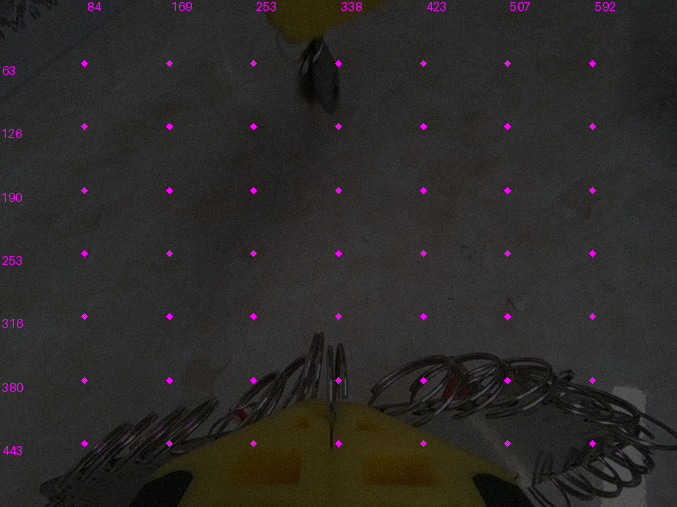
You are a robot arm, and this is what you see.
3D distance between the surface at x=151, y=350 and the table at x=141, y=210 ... 5.6 inches
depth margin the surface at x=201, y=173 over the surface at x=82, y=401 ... 5.0 inches
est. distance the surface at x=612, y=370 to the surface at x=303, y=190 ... 10.1 inches
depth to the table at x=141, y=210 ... 15.4 inches
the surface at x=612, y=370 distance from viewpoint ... 10.5 inches
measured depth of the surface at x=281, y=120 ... 17.8 inches
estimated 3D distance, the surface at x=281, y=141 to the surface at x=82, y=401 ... 10.7 inches
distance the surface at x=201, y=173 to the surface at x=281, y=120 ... 3.9 inches
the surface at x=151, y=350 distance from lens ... 12.0 inches
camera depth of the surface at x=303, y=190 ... 15.2 inches
